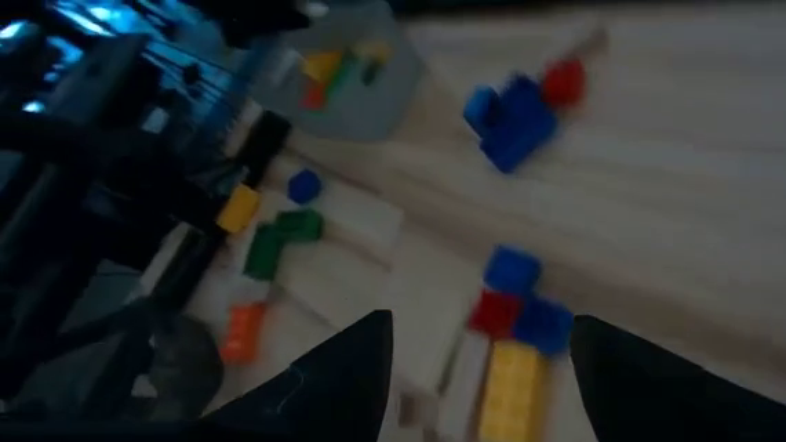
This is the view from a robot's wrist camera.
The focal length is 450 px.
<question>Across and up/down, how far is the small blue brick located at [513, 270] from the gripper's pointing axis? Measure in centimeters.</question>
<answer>Right: 4.0 centimeters / down: 7.5 centimeters.</answer>
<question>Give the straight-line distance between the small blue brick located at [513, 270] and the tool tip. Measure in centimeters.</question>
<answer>22.8 centimeters.</answer>
